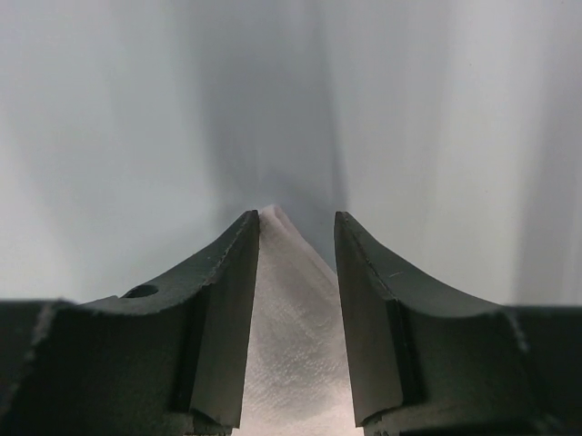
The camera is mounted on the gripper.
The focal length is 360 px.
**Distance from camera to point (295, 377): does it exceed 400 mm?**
No

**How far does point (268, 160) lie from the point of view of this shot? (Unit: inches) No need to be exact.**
Approx. 7 in

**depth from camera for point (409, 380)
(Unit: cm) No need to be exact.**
Approx. 6 cm

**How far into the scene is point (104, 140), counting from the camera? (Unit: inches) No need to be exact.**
Approx. 7 in

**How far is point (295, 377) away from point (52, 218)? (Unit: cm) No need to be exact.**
Approx. 16 cm

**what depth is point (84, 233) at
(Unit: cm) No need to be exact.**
Approx. 18 cm

